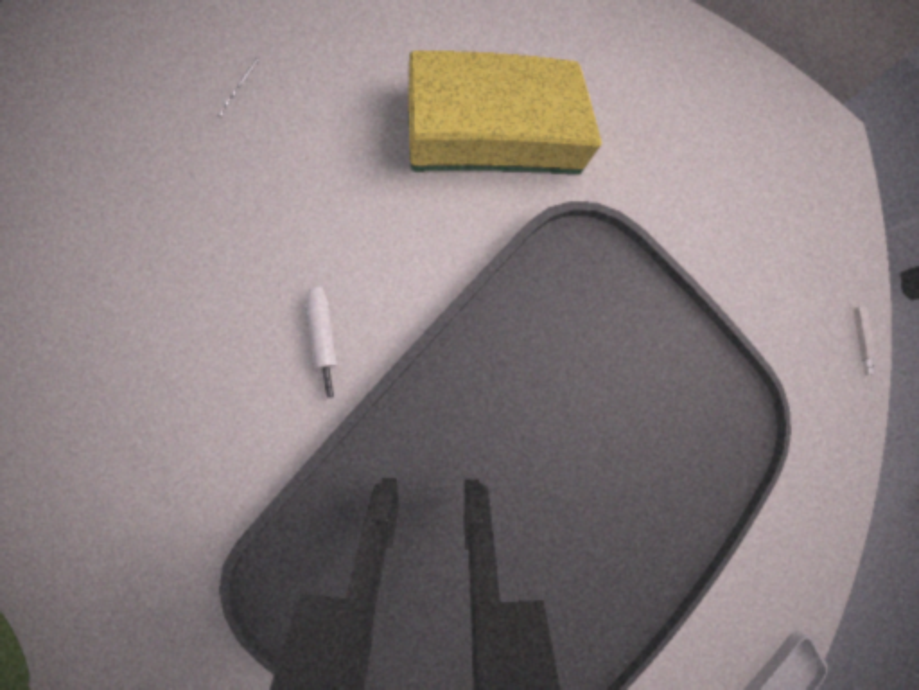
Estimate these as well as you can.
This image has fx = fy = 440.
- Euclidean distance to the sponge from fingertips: 17 centimetres
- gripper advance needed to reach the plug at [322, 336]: 4 centimetres
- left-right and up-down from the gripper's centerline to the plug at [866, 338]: 32 centimetres to the right; 4 centimetres up
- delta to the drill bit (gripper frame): 12 centimetres to the left; 19 centimetres up; 11 centimetres forward
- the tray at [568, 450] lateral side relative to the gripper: right
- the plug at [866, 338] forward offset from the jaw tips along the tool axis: 8 centimetres
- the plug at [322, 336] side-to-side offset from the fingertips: 5 centimetres to the left
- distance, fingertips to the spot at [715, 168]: 26 centimetres
